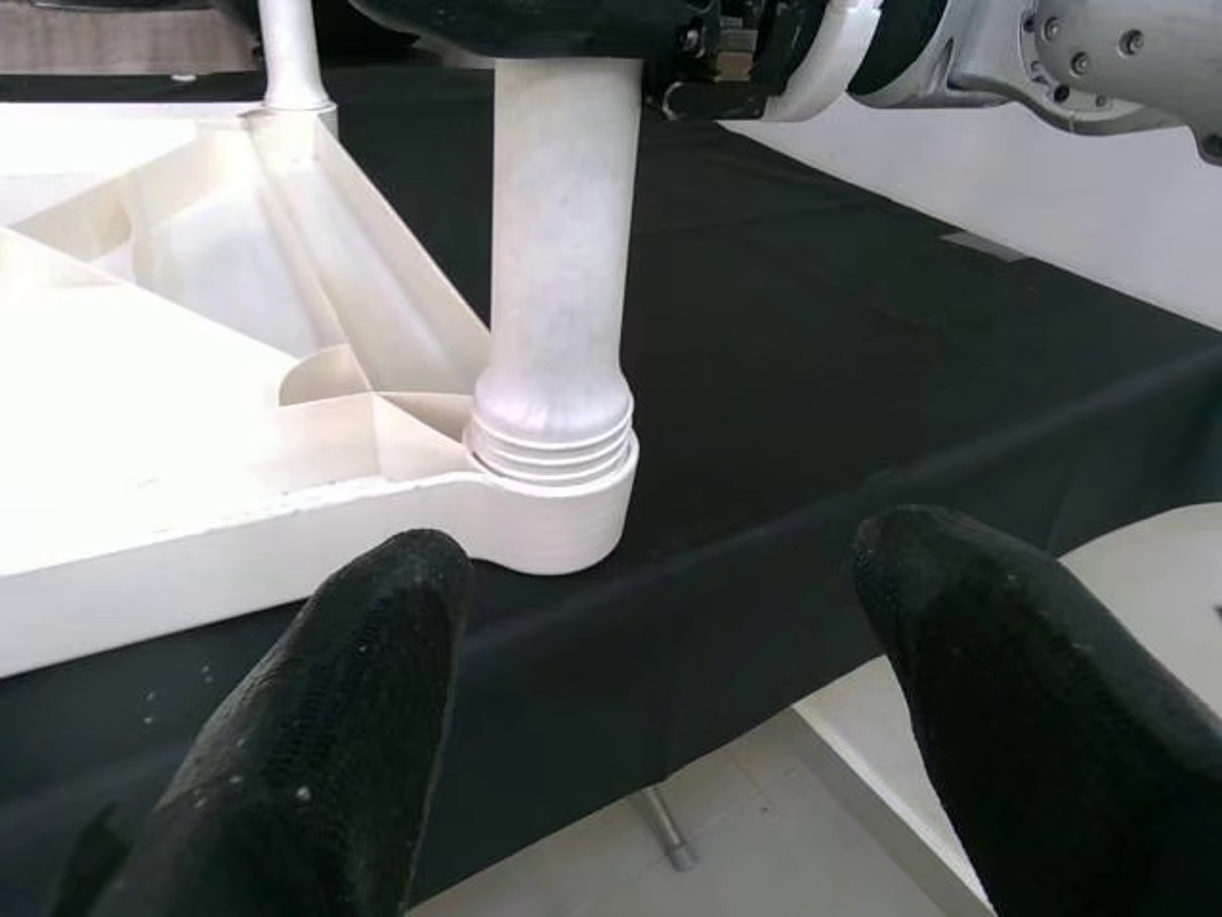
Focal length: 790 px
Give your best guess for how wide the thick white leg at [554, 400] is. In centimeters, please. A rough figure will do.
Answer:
4cm.
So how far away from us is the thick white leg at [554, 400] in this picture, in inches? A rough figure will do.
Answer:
9in.
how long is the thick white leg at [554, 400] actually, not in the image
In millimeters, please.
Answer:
107mm.
